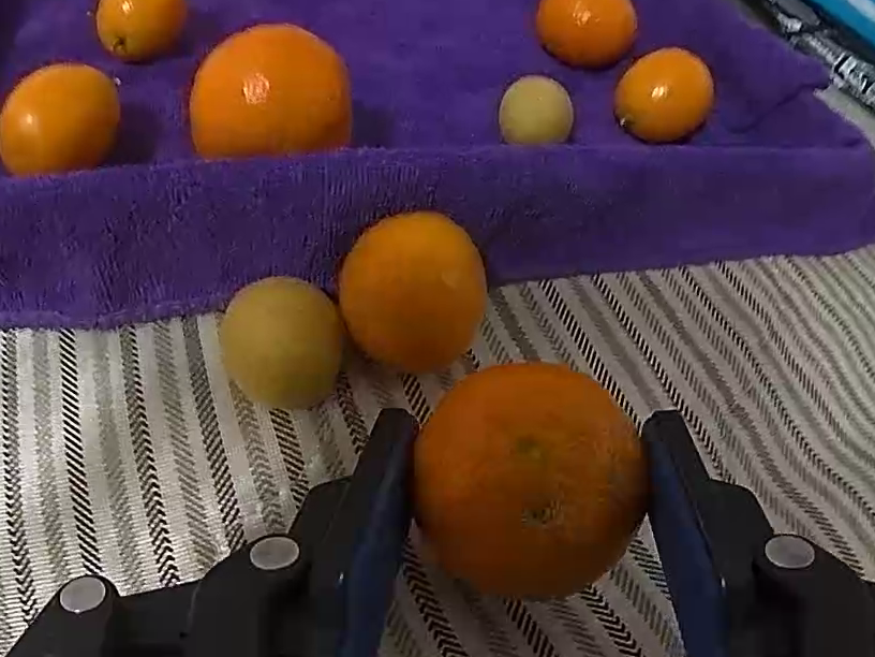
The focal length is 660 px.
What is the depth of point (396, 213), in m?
0.15
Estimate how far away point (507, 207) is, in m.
0.16
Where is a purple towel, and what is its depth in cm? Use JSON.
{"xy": [97, 257], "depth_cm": 12.0}
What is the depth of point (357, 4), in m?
0.25
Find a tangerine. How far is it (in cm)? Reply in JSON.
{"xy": [531, 470], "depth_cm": 9.8}
